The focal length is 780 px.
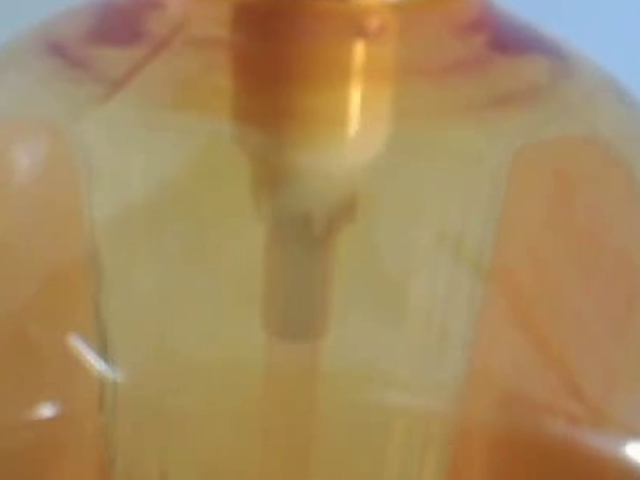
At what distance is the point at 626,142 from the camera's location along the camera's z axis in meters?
0.49

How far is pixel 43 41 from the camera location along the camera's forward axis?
41.6 centimetres

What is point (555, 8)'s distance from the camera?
0.47 m

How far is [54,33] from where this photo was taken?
0.42 meters

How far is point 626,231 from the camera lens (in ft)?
1.58

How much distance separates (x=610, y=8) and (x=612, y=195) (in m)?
0.11

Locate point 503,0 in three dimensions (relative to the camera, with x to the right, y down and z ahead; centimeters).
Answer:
(11.2, -14.7, 48.3)

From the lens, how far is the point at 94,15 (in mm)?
445

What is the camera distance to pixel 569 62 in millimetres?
483

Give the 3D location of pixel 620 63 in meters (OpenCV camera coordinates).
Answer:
(0.179, -0.105, 0.473)

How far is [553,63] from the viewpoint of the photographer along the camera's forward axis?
48.5 centimetres
